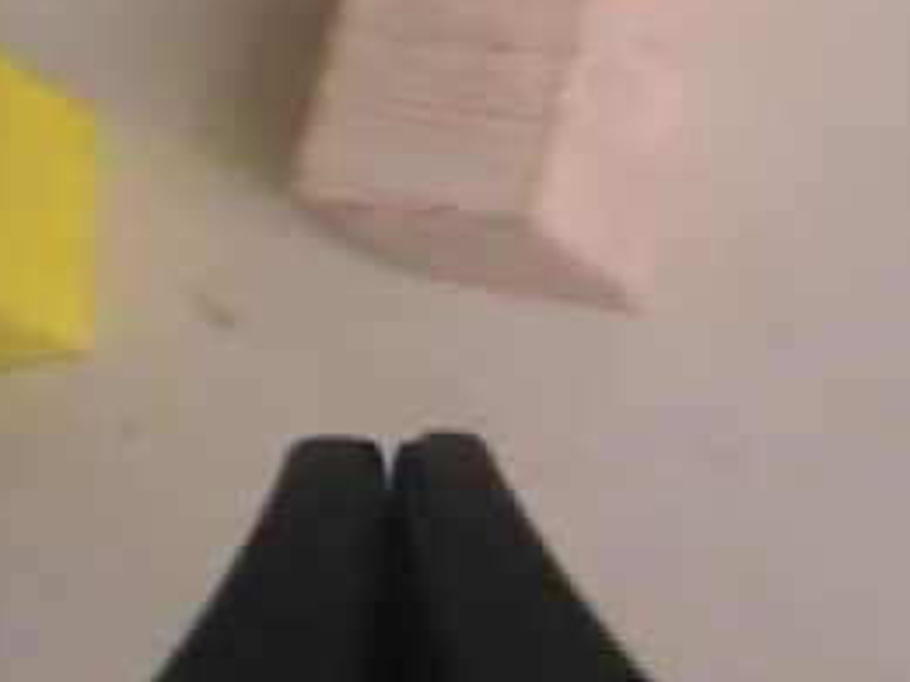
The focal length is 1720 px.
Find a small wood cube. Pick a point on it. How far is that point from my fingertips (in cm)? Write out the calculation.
Where the fingertips would meet: pixel (391, 572), depth ≈ 12.0 cm
Small wood cube: pixel (488, 134), depth ≈ 29.3 cm
Forward = object depth − fingertip depth = 29.3 − 12.0 = 17.3 cm
Right of the fingertips ≈ 1.9 cm
Down from the fingertips ≈ -2.6 cm
Distance = √(forward² + right² + down²) = √(17.3² + 1.9² + (-2.6)²) = 17.6 cm
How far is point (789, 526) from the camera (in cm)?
29.4
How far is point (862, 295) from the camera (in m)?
0.304
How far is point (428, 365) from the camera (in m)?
0.341
